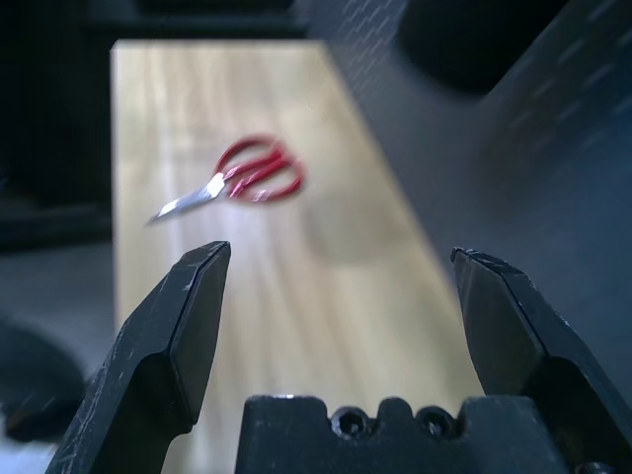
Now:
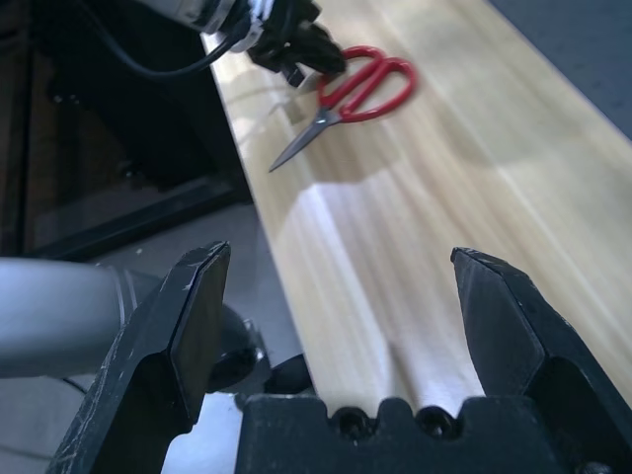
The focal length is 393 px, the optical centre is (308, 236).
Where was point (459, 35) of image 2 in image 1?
[337, 149]
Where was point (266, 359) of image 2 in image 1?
hidden
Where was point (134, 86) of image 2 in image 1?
[35, 98]
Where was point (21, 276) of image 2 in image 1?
out of view
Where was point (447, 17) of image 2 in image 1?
[332, 132]
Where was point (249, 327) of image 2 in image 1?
[90, 373]
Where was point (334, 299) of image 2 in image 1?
hidden
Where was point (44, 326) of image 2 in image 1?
out of view
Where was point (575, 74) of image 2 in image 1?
[411, 205]
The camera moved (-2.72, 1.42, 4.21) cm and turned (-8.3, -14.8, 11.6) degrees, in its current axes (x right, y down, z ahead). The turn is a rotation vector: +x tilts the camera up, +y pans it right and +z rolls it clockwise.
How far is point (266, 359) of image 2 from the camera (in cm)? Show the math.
In image 1: hidden, so can't triangulate
Depth by eye ≈ 57.3 cm
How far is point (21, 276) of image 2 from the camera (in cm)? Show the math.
In image 1: out of view, so can't triangulate
Depth by eye ≈ 30.7 cm
